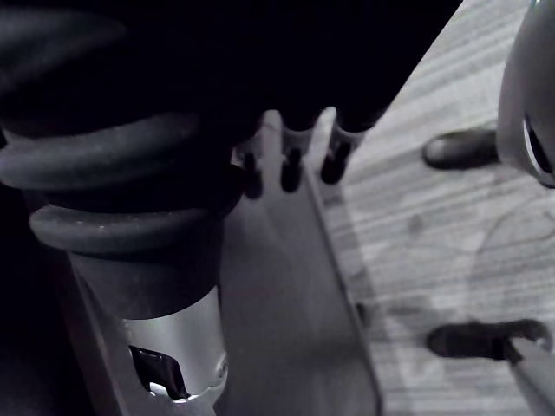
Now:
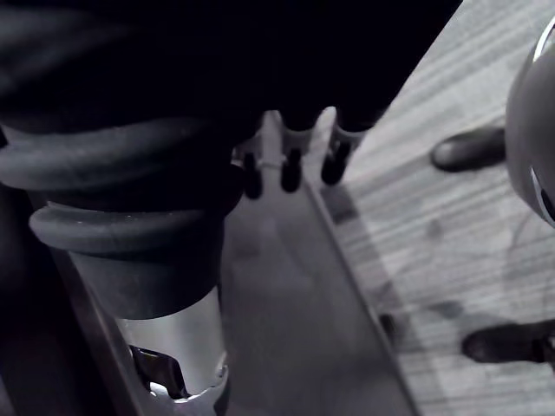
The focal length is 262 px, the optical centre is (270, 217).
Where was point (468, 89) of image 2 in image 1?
[468, 89]
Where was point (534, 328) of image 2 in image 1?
[496, 328]
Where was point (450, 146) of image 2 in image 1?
[442, 142]
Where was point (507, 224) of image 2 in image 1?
[483, 226]
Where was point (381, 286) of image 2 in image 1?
[358, 275]
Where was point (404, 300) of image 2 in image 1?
[378, 291]
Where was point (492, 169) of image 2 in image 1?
[478, 171]
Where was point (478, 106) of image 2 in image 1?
[474, 106]
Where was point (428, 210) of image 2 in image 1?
[413, 204]
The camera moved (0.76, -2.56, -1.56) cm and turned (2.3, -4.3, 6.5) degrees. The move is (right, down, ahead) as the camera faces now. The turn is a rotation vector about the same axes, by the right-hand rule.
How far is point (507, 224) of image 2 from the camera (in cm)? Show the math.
In image 1: (483, 226)
Lens distortion: small
Corrected for the turn = (483, 226) rotated by (-2.3, 4.3, -6.5) degrees = (518, 210)
Parallax in y = 210 - 224 = -14 px
Pixels from centre = 210 - 217 = -7 px
Depth = (focal length * move down - pixels from centre * move ahead) / parallax = (262 * (-2.56) - (-7) * (-1.56)) / (-14) = (-670.72 - 10.92) / (-14) = -681.64 / (-14) = 48.7 cm
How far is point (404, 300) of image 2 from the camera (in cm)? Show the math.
In image 1: (378, 291)
Lens distortion: small
Corrected for the turn = (378, 291) rotated by (-2.3, 4.3, -6.5) degrees = (412, 291)
Parallax in y = 291 - 300 = -9 px, too small to triangulate
Depth by eye ≈ 58.8 cm
